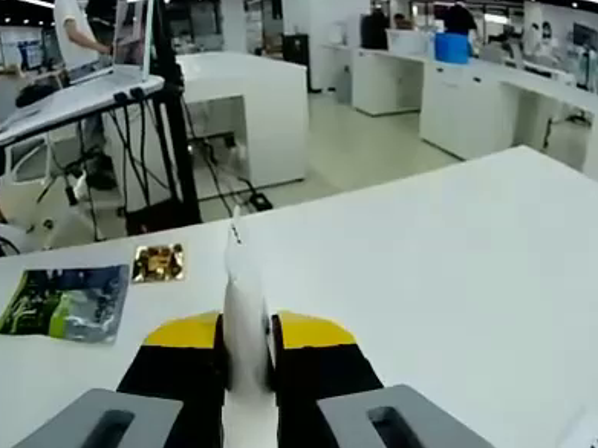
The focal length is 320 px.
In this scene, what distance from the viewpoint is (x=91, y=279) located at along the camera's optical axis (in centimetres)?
31.5

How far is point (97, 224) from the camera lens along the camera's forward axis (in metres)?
1.681

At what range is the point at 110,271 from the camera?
0.331 metres

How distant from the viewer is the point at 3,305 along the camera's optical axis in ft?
0.832

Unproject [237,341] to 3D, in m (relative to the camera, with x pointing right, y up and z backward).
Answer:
(-0.016, -0.033, -0.085)

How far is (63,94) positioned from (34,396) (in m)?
0.535

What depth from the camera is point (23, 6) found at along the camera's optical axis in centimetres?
294.7

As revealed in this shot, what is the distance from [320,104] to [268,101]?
2.283 m

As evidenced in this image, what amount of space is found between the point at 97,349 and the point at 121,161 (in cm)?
161.2

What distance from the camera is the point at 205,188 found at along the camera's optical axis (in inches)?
77.88

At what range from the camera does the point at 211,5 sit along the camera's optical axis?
427.9 centimetres

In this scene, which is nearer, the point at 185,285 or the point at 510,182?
the point at 185,285

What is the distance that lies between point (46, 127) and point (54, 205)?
6.716 ft

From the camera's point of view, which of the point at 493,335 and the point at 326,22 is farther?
the point at 326,22

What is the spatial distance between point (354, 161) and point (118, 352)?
2293 millimetres

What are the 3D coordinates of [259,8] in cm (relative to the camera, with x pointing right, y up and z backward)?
(-55.7, 353.0, -444.2)

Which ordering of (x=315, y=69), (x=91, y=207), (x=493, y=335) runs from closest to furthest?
(x=493, y=335) → (x=91, y=207) → (x=315, y=69)

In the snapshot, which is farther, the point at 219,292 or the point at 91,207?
the point at 91,207

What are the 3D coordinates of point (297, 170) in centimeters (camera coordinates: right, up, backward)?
(-0.8, 35.0, -210.5)

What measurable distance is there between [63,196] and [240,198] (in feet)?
4.499

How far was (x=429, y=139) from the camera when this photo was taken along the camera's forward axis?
2.663m

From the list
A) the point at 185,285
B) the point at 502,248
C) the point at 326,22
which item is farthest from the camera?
the point at 326,22

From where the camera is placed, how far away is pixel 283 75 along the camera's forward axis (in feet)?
5.631
